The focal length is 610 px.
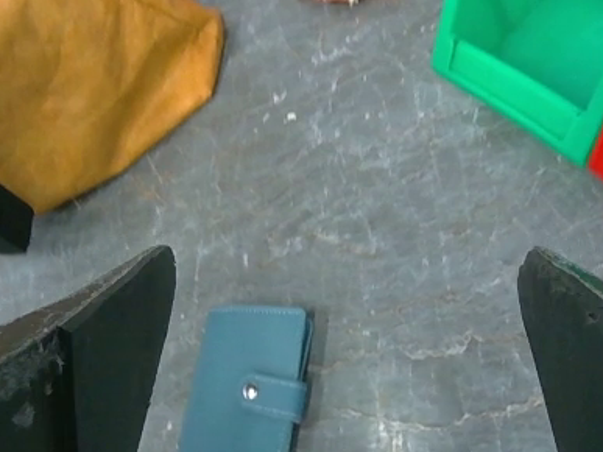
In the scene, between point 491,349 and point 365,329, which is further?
point 365,329

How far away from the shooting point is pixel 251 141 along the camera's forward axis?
0.47m

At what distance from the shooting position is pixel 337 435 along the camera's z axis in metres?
0.36

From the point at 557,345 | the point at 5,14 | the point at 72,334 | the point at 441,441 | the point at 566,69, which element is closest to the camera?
the point at 72,334

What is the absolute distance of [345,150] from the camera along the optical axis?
43.0 cm

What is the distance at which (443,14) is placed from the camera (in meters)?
0.36

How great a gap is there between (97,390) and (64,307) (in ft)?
0.05

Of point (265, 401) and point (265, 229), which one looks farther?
point (265, 229)

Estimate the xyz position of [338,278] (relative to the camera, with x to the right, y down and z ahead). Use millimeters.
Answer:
(25, 33, 397)

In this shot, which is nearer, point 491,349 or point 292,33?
point 491,349

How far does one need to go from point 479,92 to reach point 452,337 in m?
0.15

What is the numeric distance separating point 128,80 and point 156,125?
0.05 meters

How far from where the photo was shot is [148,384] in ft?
0.45

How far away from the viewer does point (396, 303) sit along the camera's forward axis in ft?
1.22

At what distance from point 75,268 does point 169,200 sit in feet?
0.33

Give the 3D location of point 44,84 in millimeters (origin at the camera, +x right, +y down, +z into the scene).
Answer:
(-184, -102, 448)

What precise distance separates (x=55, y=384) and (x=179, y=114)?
0.44 m

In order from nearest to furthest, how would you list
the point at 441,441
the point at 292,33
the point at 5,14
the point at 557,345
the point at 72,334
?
the point at 72,334 < the point at 557,345 < the point at 441,441 < the point at 5,14 < the point at 292,33

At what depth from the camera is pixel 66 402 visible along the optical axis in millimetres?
99

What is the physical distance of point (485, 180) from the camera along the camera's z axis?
37.1 centimetres

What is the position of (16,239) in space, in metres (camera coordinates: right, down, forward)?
(-0.222, 0.009, 0.496)

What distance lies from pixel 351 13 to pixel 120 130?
20.9cm

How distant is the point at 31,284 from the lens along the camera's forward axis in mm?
537
